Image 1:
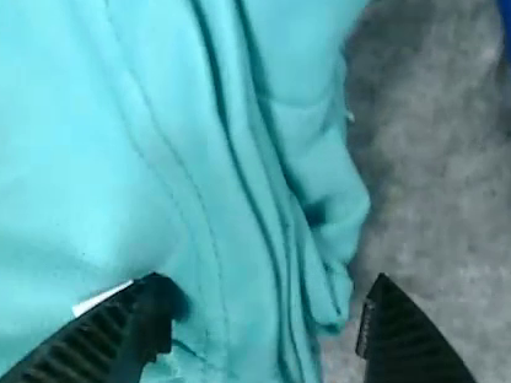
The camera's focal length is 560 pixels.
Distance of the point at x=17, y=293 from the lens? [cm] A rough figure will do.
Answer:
12 cm.
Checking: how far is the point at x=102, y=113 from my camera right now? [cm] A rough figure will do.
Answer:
10 cm.
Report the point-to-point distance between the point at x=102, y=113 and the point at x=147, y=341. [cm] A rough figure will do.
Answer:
5 cm.
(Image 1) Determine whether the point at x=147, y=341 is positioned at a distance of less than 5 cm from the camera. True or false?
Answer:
False.
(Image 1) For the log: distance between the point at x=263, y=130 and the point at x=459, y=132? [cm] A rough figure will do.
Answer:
4 cm.
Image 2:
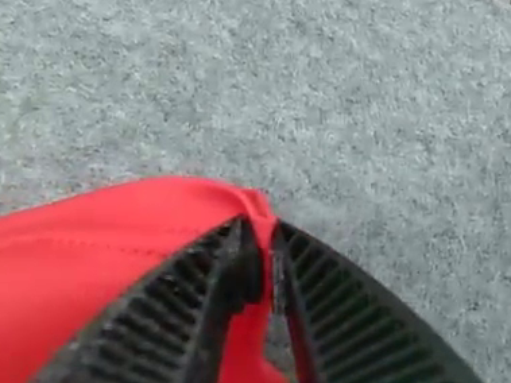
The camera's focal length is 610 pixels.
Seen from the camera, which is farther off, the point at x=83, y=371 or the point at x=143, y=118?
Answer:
The point at x=143, y=118.
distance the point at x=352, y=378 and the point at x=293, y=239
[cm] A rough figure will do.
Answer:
5 cm.
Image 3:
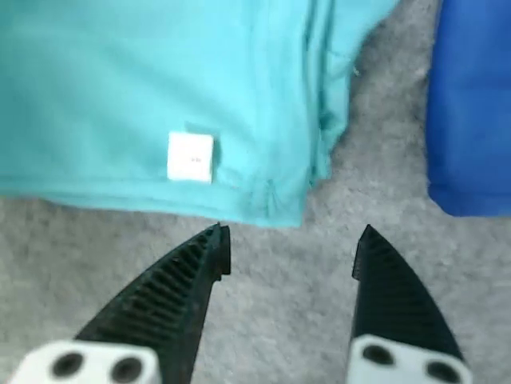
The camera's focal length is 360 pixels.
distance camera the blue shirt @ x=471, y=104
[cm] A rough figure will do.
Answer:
12 cm.
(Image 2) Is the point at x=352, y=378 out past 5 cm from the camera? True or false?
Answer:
True.
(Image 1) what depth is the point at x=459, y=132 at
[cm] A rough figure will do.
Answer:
11 cm.
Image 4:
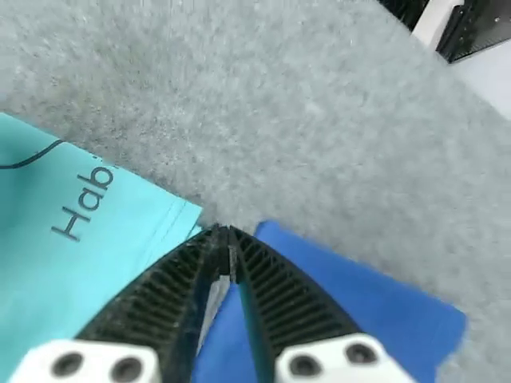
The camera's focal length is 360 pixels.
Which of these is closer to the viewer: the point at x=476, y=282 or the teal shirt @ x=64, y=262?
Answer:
The teal shirt @ x=64, y=262.
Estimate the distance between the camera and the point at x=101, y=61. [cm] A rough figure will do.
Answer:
25 cm.
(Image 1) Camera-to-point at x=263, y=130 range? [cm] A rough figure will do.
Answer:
9 cm.
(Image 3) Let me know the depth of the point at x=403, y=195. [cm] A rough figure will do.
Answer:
15 cm.
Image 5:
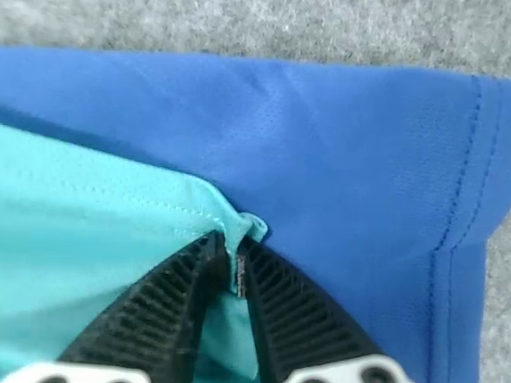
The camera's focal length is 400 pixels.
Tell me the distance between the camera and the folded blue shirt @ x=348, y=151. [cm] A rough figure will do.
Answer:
12 cm.
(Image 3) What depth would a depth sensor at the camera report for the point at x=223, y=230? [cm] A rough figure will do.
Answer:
13 cm.
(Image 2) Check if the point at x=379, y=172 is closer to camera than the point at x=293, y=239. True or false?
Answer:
False.
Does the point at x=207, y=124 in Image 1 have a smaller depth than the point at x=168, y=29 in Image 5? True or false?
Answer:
True.
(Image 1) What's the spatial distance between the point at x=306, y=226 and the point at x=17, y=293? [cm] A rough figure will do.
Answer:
7 cm.
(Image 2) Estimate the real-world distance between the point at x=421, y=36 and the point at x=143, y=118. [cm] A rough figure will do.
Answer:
11 cm.
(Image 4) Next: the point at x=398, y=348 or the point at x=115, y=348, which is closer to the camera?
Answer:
The point at x=115, y=348.
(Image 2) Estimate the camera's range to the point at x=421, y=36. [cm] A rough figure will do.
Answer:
23 cm.
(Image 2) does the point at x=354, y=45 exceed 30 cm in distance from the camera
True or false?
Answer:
False.
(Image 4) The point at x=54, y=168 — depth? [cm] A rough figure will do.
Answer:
22 cm.
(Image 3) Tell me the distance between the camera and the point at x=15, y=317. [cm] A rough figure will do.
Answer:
20 cm.
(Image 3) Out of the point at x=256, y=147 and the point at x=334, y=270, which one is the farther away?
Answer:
The point at x=334, y=270.
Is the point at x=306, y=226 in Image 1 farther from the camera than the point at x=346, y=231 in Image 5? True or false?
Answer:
False.
